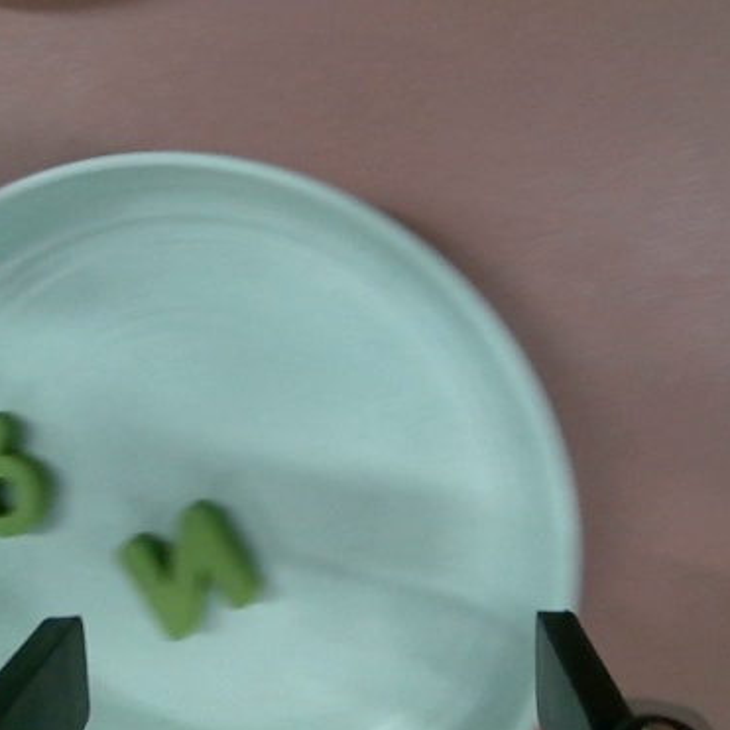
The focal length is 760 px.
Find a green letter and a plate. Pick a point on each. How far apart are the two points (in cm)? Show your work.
Green letter: at (176, 575), depth ~ 20.6 cm
Plate: at (197, 329), depth ~ 20.3 cm
Difference in the image plane ~ 6.7 cm
Depth difference = 20.6 - 20.3 = 0.3 cm
Distance = sqrt(difference in the image plane**2 + depth difference**2) = sqrt(6.7**2 + 0.3**2) = 6.7 cm
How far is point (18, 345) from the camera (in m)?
0.206
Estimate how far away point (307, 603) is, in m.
0.211
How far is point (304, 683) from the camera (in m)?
0.214
